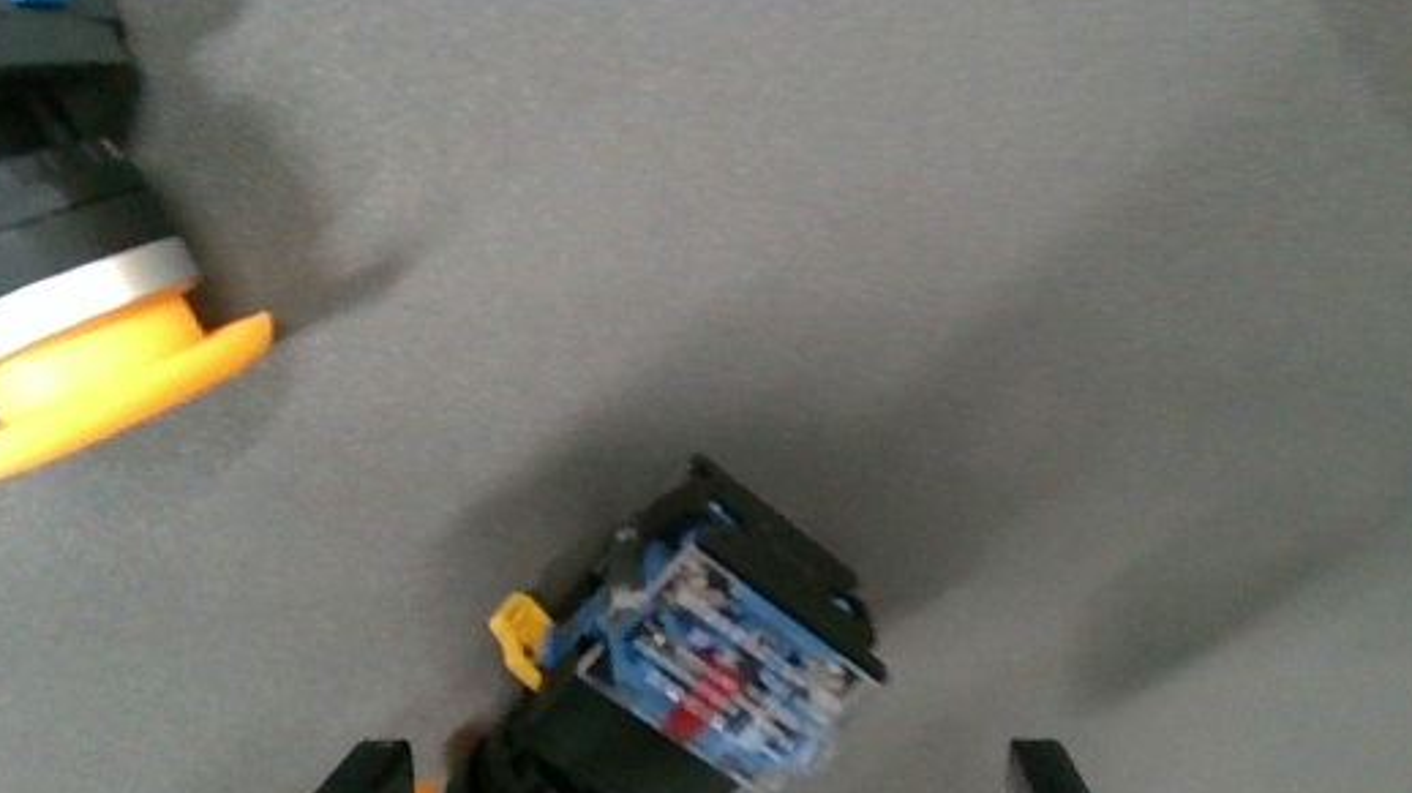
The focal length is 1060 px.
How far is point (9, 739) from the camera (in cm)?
16.6
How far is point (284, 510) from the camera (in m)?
0.154
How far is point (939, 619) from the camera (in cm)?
16.7
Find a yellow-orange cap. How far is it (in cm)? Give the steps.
Pixel: (83, 385)
Endpoints: (74, 330), (118, 433)
Span in pixels = √((118 - 74)² + (433 - 330)²) = 112 px
Physical span ≈ 1.2 cm
Depth = focal length · physical span / span in pixels = 1060 · 1.2 / 112 = 11.4 cm
